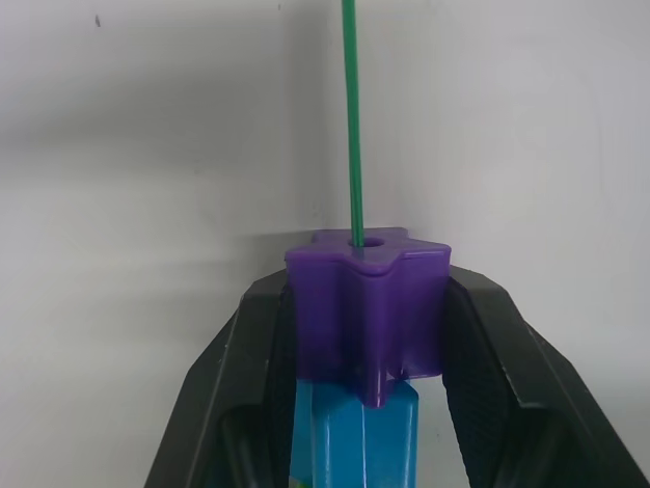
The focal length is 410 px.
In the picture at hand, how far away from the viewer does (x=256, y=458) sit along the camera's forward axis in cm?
6.1

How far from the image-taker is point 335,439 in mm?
88

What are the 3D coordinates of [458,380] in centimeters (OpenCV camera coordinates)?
(2.5, 2.5, 7.6)

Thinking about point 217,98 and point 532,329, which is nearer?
point 532,329

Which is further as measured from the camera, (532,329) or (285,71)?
(285,71)

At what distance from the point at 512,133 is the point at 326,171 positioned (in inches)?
1.82

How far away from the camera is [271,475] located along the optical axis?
65 millimetres

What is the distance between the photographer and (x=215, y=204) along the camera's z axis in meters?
0.104

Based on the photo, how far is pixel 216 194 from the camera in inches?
4.06

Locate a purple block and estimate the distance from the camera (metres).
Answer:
(367, 304), 0.076 metres

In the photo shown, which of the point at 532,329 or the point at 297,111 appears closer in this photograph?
the point at 532,329

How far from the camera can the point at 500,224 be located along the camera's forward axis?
10.4cm

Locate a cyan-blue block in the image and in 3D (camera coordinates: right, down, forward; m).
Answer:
[358, 434], at (0.007, 0.041, 0.088)

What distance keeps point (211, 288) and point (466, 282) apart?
0.215 feet

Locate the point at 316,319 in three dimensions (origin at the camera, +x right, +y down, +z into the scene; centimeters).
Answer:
(-0.2, 1.6, 8.5)

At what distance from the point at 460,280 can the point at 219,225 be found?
0.061m

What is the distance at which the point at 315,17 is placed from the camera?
9.2 centimetres

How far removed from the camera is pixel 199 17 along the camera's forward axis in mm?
93

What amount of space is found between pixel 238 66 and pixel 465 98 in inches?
2.13
